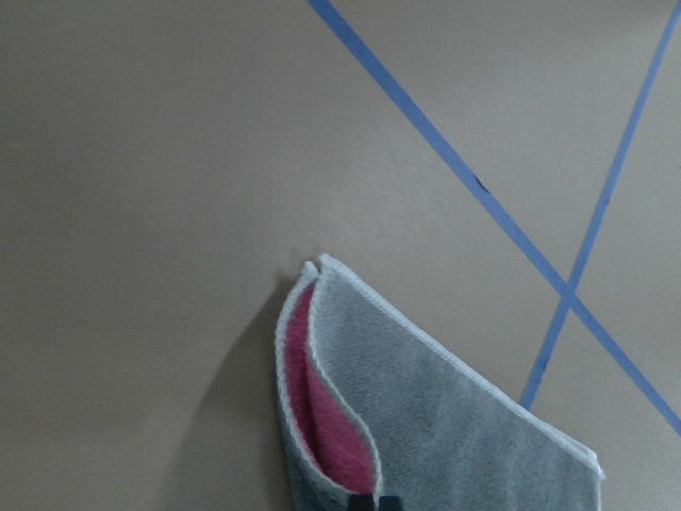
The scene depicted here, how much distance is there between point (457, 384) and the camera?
0.789 ft

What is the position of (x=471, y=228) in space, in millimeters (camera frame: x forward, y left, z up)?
(268, -71, 16)

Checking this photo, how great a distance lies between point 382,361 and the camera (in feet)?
0.724

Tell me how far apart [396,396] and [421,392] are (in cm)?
1.4

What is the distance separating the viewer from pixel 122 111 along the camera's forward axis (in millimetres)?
179

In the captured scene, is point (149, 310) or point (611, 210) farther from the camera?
point (611, 210)

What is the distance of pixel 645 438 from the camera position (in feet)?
1.113

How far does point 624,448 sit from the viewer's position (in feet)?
1.061

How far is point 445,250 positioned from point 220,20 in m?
0.149

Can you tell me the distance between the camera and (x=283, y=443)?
19.9 centimetres

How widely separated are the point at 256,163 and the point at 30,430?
4.86 inches

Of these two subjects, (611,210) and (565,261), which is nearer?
(565,261)

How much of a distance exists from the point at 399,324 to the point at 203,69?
13.7 centimetres

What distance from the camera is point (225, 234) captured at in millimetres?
195

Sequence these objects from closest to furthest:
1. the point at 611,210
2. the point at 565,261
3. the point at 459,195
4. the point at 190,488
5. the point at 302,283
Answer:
the point at 190,488 → the point at 302,283 → the point at 459,195 → the point at 565,261 → the point at 611,210

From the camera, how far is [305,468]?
0.189m

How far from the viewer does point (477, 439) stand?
0.245 metres

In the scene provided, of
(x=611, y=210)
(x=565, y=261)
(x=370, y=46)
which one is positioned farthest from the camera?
(x=611, y=210)

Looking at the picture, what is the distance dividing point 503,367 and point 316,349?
11.9 centimetres

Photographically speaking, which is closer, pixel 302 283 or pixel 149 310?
pixel 149 310

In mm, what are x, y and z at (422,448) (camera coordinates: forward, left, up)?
(228, -38, -88)

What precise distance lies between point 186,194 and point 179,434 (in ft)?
0.291

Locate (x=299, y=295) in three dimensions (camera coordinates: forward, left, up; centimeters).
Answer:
(20.7, 1.7, -1.6)
